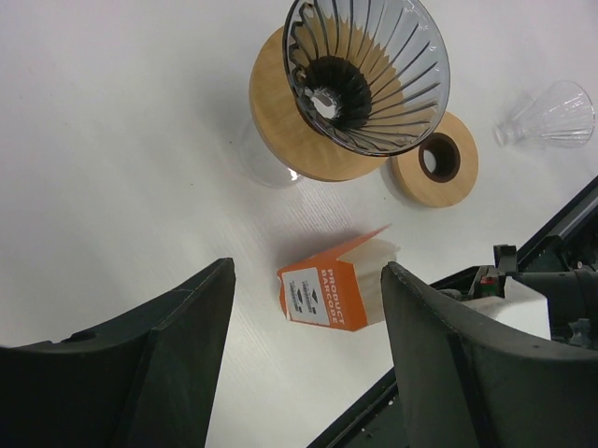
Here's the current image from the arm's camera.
From where the picture was taken, point (x=105, y=342) is about 68 mm away.
In the real scene, point (x=288, y=276) and point (x=105, y=342) are separated by 280 mm, point to point.
In the real scene, point (x=293, y=242) and point (x=144, y=287) are separated by 156 mm, point to point.
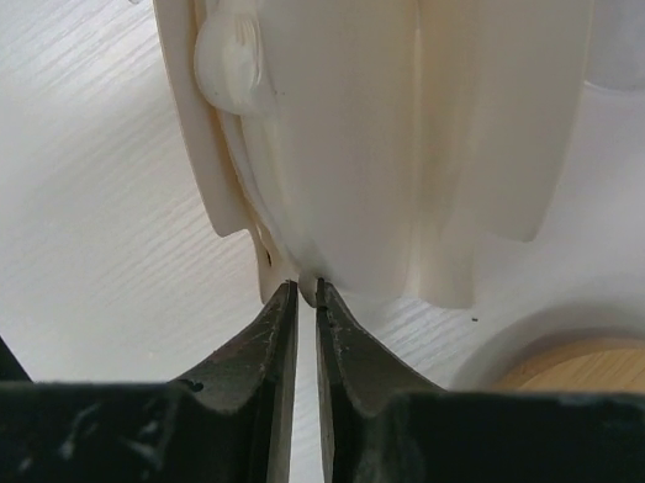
From where the picture was taken, point (x=147, y=25) is about 183 mm away.
In the real scene, point (x=147, y=25) and point (x=41, y=235) are separated by 96 mm, point to point.
In the real scene, point (x=554, y=254) and point (x=428, y=366) are separated by 67 mm, point to point.
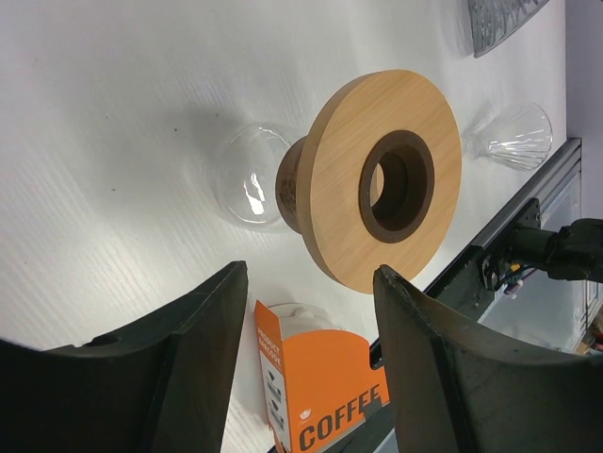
From where the picture was taken, point (x=256, y=342) is about 339 mm away.
In the real scene, point (x=430, y=427) and point (x=60, y=18) are separated by 269 mm, point to point.
In the real scene, point (x=480, y=211) and point (x=418, y=145) are separated by 405 mm, point to point.
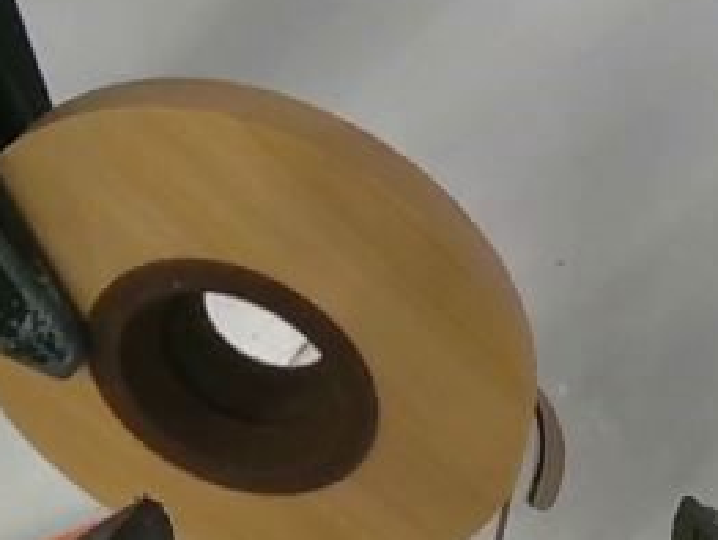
From where the picture was taken, point (x=226, y=272) is about 198 mm away.
In the real scene, point (x=201, y=335) and point (x=116, y=327) are separated by 26 mm, point to point.
In the real scene, point (x=472, y=283) and point (x=226, y=272) are separated by 46 mm, point to point.
